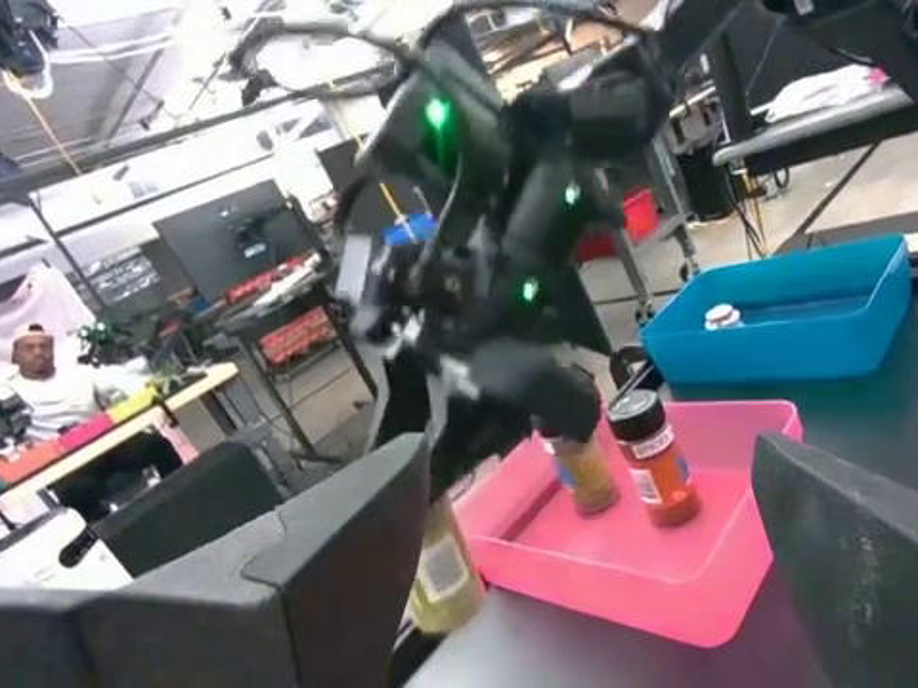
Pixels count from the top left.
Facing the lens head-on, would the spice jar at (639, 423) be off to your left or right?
left
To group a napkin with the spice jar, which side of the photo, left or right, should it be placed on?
right
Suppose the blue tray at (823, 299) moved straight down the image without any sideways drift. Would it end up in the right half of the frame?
yes
